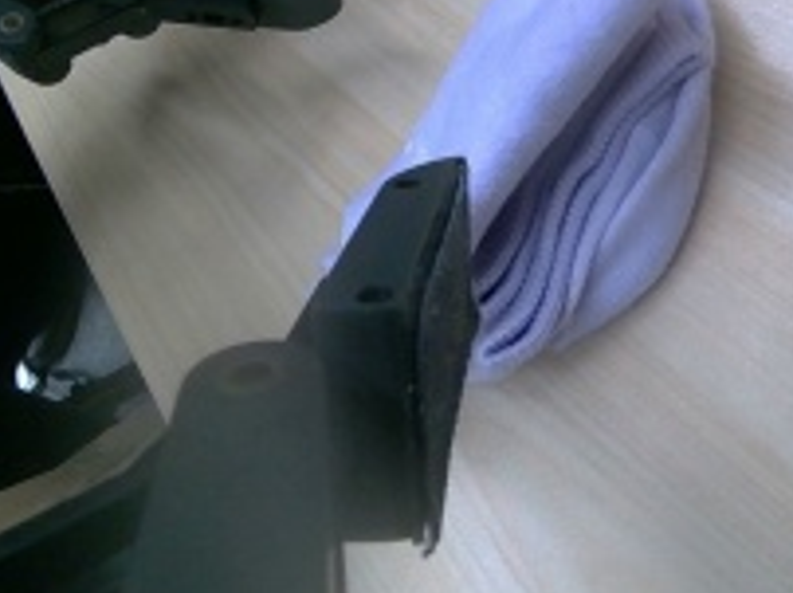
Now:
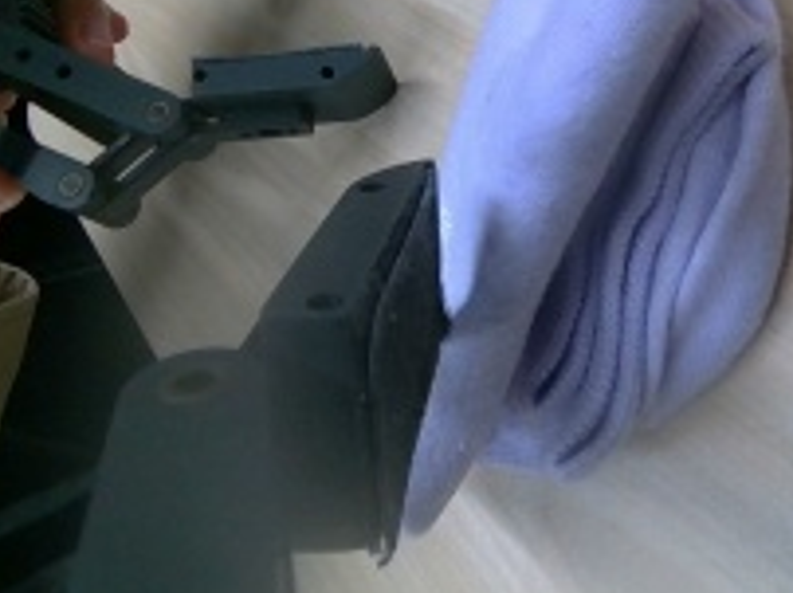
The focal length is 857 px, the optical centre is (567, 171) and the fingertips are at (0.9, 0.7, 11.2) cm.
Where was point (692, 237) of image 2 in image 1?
[622, 193]
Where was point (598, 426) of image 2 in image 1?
[523, 332]
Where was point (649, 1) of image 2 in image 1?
[622, 0]
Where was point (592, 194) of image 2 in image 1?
[551, 140]
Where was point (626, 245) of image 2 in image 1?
[569, 192]
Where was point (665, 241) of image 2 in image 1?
[600, 193]
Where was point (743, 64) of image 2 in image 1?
[683, 67]
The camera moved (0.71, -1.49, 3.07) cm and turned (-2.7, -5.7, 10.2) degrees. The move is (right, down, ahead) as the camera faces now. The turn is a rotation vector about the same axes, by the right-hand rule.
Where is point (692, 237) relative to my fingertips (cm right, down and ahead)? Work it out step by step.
In image 1: (622, 193)
Lens distortion: small
Corrected for the turn = (622, 193) rotated by (2.7, 5.7, -10.2) degrees = (707, 135)
Disparity in y = 135 − 237 = -102 px
Pixels from centre = 135 − 171 = -36 px
Depth = (focal length × move down − pixels from centre × move ahead) ÷ disparity = (857 × (-1.49) − (-36) × 3.07) ÷ (-102) = (-1276.93 − (-110.52)) ÷ (-102) = -1166.41 ÷ (-102) = 11.4 cm
Right of the camera = (x − centre x) × depth ÷ focal length = (692 − 567) × 11.4 ÷ 857 = 1.7 cm
Down from the camera = (y − centre y) × depth ÷ focal length = (237 − 171) × 11.4 ÷ 857 = 0.9 cm
Offset = (right, down, depth) − fingertips = (1.7, 0.9, 11.4) − (0.9, 0.7, 11.2) = (0.8, 0.2, 0.2) cm
Between the fingers? yes
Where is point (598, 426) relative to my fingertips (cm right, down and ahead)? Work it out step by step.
In image 1: (523, 332)
Lens distortion: small
Corrected for the turn = (523, 332) rotated by (2.7, 5.7, -10.2) degrees = (633, 289)
Disparity in y = 289 − 426 = -137 px
Pixels from centre = 289 − 171 = 118 px
Depth = (focal length × move down − pixels from centre × move ahead) ÷ disparity = (857 × (-1.49) − 118 × 3.07) ÷ (-137) = (-1276.93 − 362.26) ÷ (-137) = -1639.19 ÷ (-137) = 12.0 cm
Right of the camera = (x − centre x) × depth ÷ focal length = (598 − 567) × 12.0 ÷ 857 = 0.4 cm
Down from the camera = (y − centre y) × depth ÷ focal length = (426 − 171) × 12.0 ÷ 857 = 3.6 cm
Offset = (right, down, depth) − fingertips = (0.4, 3.6, 12.0) − (0.9, 0.7, 11.2) = (-0.5, 2.9, 0.8) cm
Between the fingers? no
